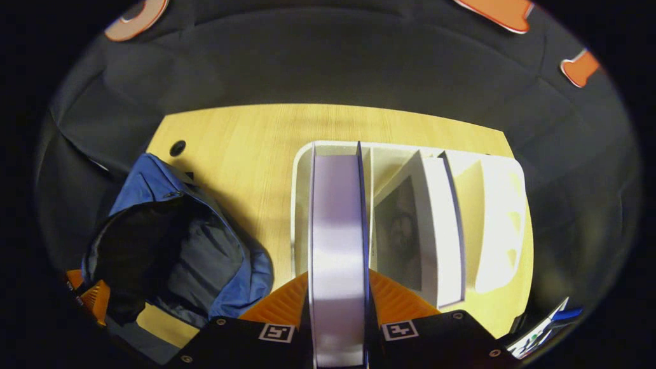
<question>Tell me the distance between the camera and the thick book @ (x=336, y=239). Answer in centimeters.</question>
<answer>12.2</answer>
<question>dist the point at (x=263, y=138) to the point at (x=274, y=173) (centimeters)?</question>
<answer>10.1</answer>
<question>What's the distance to the point at (x=225, y=67) from the camera position (centimeters)?</question>
<answer>30.4</answer>
